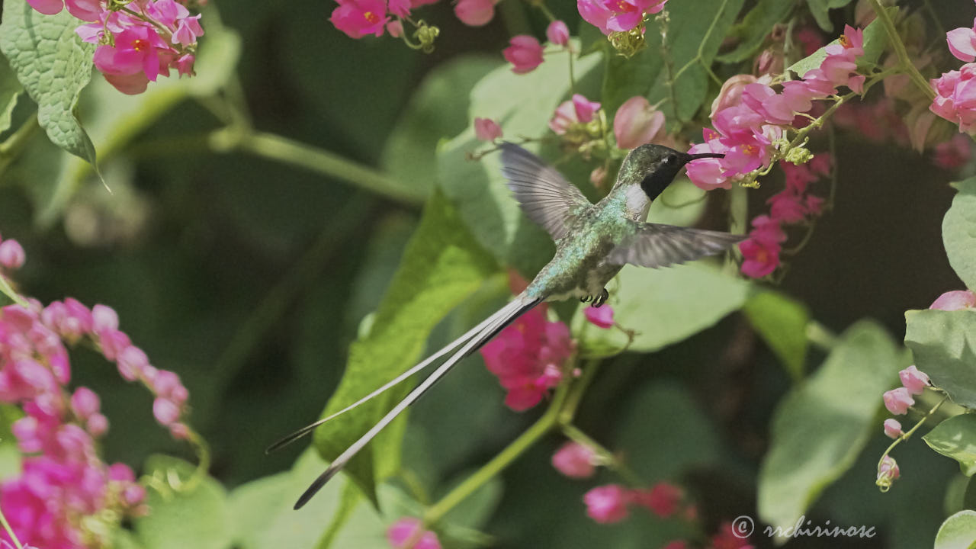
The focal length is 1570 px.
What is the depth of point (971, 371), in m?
0.370
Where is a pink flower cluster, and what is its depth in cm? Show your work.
Location: (770, 115)
Edges: (690, 178), (862, 43)
Size in pixels = √((862 - 690)² + (178 - 43)²) = 219 px
Real size ≈ 5.1 cm
Distance = focal length · real size / size in pixels = 1570 · 5.1 / 219 = 36.6 cm
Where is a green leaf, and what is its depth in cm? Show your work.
Location: (402, 336)
Edges: (347, 471), (457, 216)
Size in pixels = √((457 - 347)² + (471 - 216)²) = 278 px
Real size ≈ 8.8 cm
Distance = focal length · real size / size in pixels = 1570 · 8.8 / 278 = 49.7 cm
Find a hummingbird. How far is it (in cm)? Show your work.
Location: (571, 260)
Edges: (298, 502), (720, 155)
Size in pixels = √((720 - 298)² + (502 - 155)²) = 546 px
Real size ≈ 13.8 cm
Distance = focal length · real size / size in pixels = 1570 · 13.8 / 546 = 39.7 cm
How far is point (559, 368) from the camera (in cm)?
47.2
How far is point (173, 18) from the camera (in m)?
0.396
